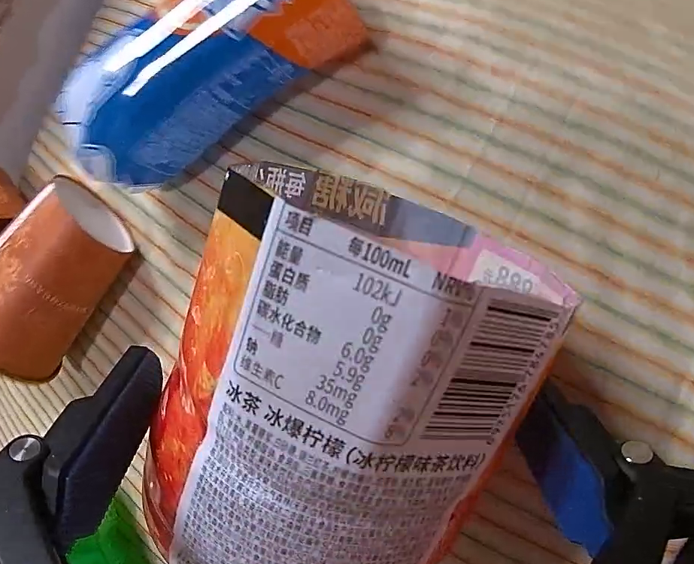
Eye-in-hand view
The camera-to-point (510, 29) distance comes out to 158 mm.
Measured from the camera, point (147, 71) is 142 mm away.
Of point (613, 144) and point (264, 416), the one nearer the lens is point (264, 416).
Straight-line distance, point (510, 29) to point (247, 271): 153 mm.
